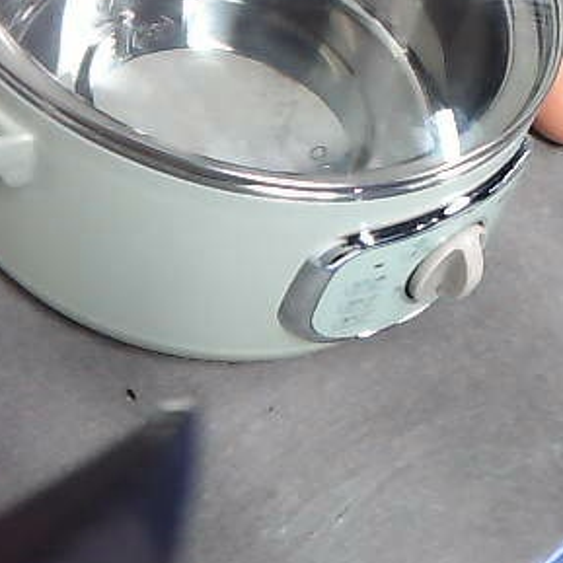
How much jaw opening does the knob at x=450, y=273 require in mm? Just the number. 33
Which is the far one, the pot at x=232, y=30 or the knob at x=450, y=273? pot
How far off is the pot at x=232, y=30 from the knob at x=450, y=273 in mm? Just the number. 201
